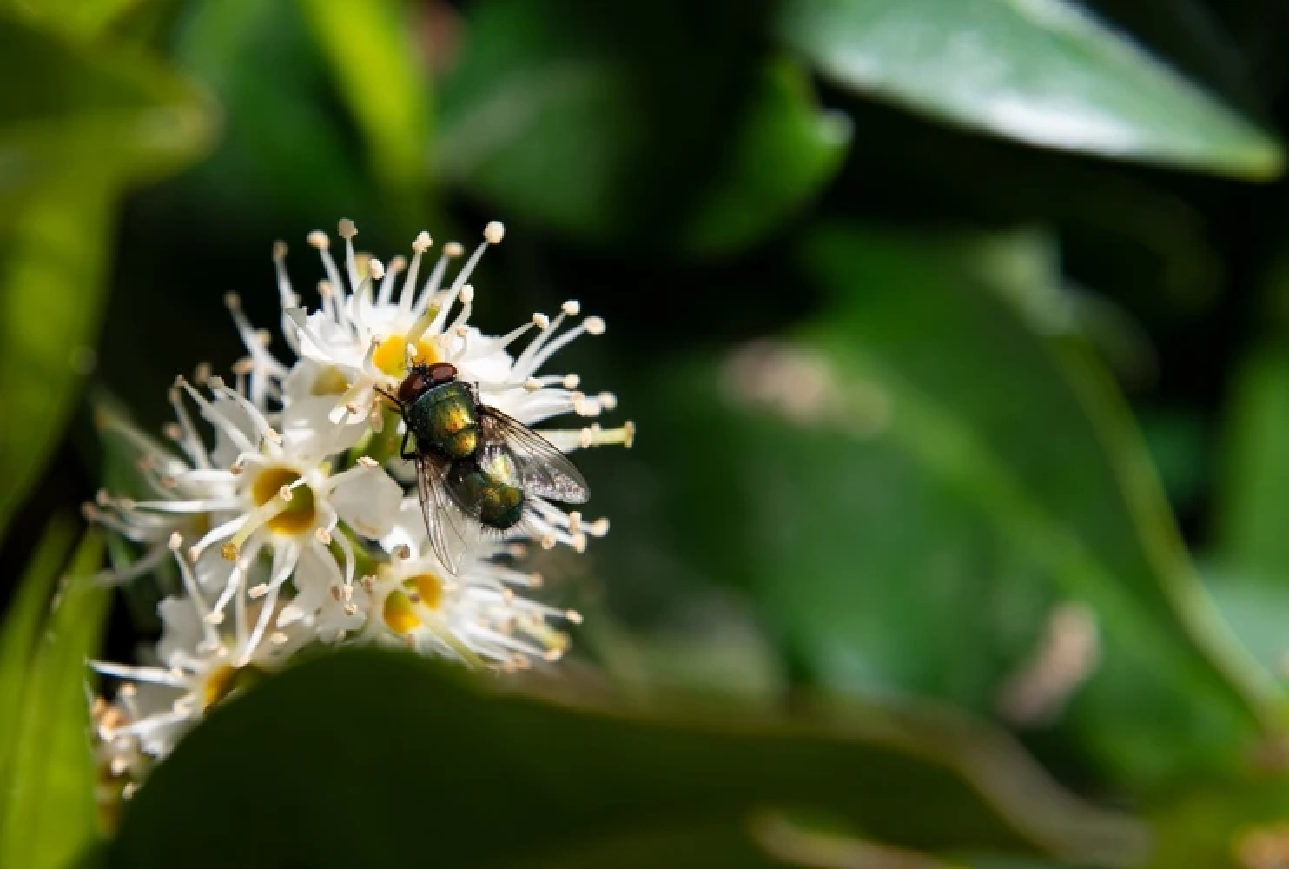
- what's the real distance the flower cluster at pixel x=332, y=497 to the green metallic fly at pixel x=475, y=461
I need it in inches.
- 0.4 inches
